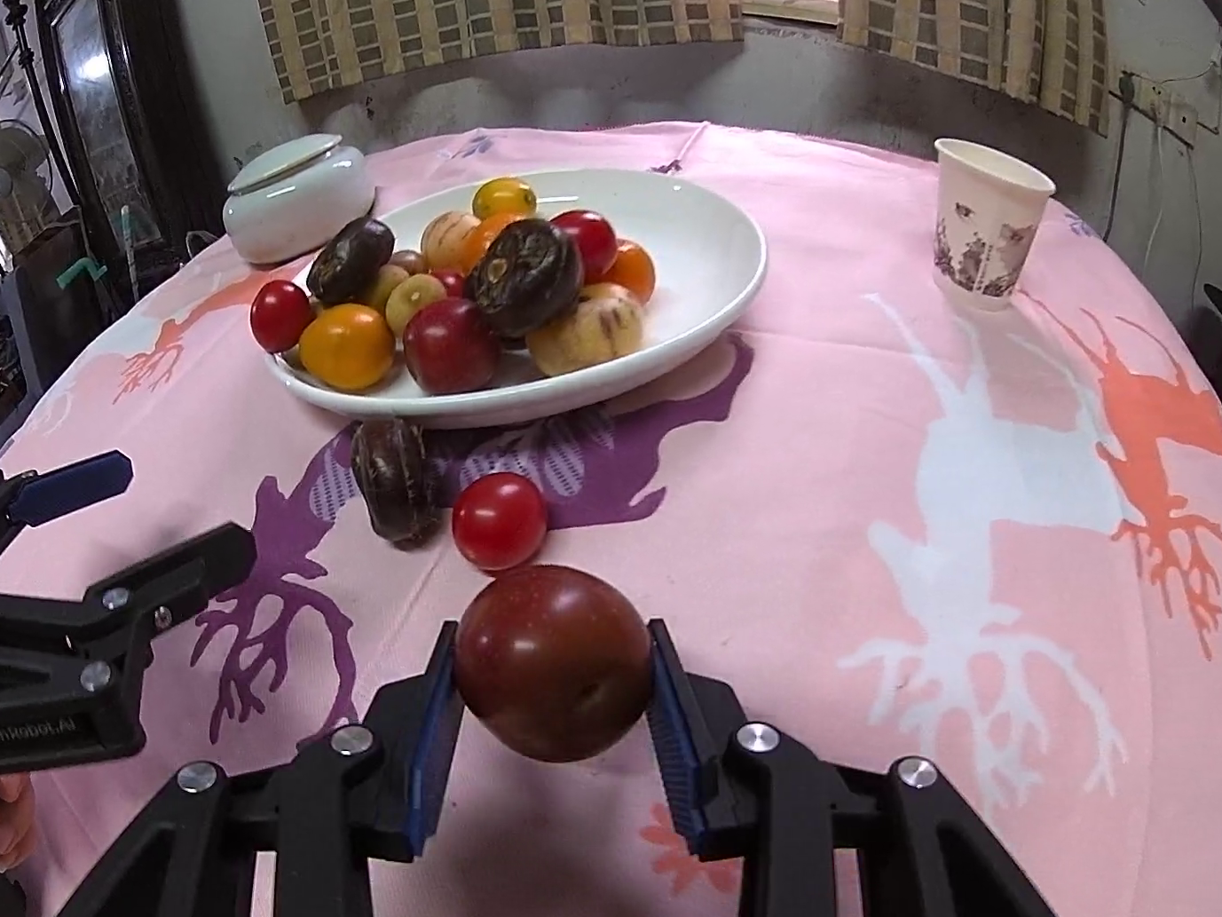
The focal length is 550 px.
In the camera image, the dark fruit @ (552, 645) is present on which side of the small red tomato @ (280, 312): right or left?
right
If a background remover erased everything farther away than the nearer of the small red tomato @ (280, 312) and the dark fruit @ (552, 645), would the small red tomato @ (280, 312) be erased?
yes
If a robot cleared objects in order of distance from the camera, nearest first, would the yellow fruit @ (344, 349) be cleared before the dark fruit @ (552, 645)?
no
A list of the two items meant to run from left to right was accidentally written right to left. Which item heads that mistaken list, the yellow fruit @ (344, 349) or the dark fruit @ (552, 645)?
the dark fruit
